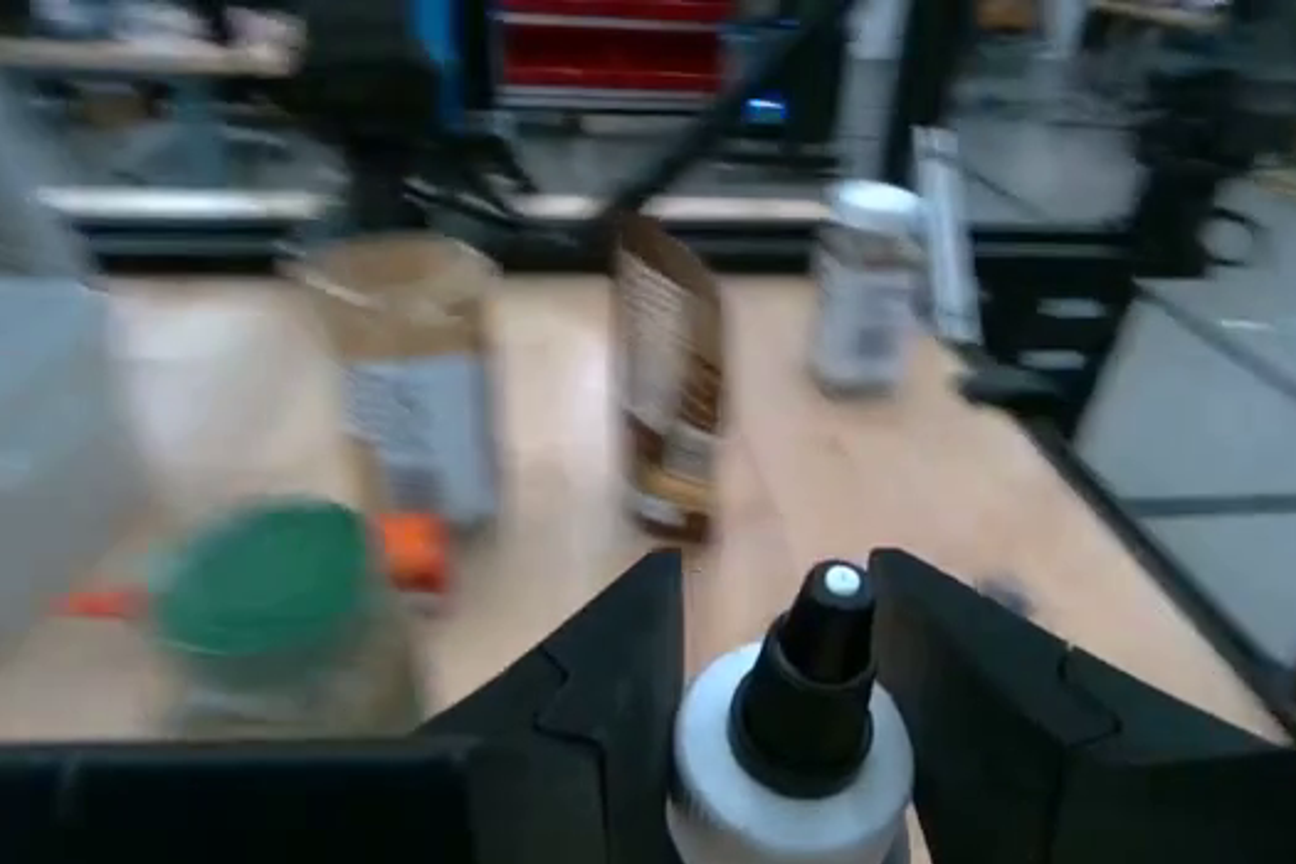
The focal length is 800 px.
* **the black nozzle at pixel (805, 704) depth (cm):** 7.5
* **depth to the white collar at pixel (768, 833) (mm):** 78
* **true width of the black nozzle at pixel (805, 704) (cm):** 1.3
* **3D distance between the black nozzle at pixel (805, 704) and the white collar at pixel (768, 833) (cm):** 1.4
